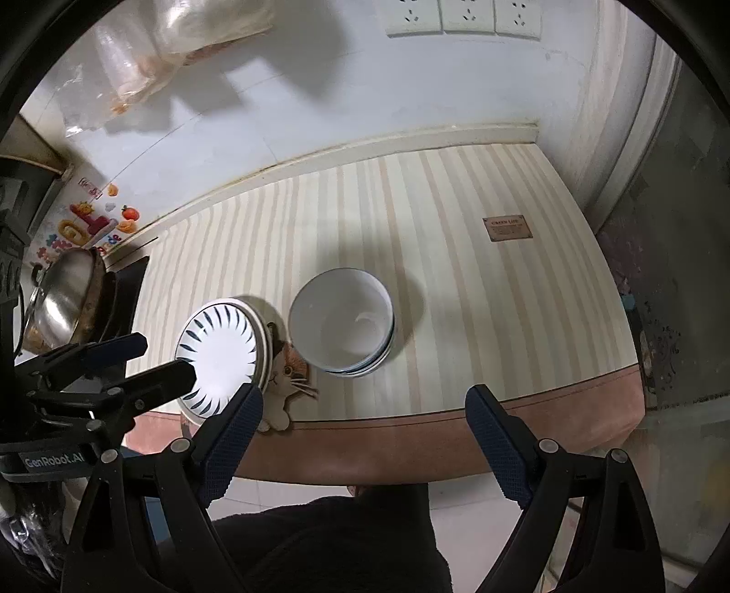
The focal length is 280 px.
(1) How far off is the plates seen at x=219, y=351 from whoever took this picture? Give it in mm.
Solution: The plates seen at x=219, y=351 sits about 429 mm away.
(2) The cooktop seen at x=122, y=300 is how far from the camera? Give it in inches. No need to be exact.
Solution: Maybe 23 in.
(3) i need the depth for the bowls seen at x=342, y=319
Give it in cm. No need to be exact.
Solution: Roughly 40 cm from the viewpoint.
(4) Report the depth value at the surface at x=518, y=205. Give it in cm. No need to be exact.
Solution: Roughly 42 cm from the viewpoint.
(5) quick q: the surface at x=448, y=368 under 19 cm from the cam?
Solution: no
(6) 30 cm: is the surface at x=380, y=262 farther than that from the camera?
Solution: yes
